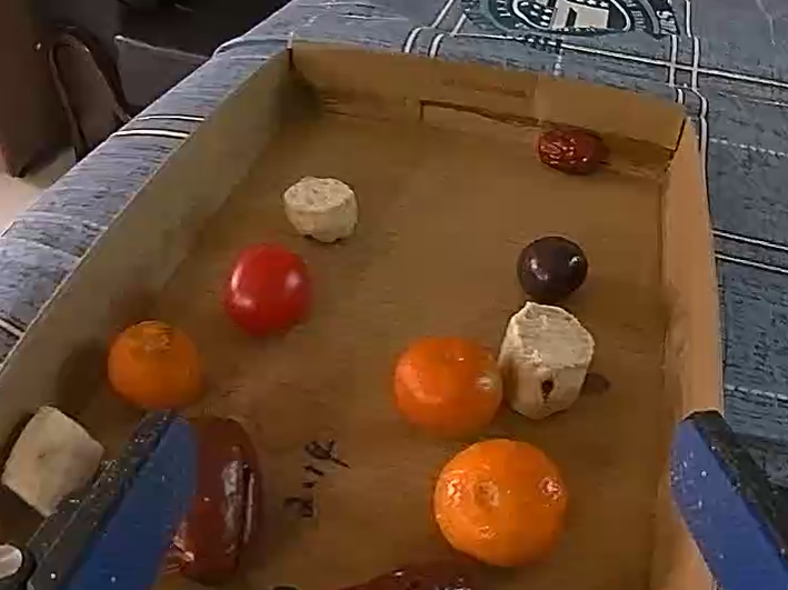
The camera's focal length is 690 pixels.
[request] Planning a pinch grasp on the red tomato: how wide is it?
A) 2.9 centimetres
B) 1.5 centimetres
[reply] A
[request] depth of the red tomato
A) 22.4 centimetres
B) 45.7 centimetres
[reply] A
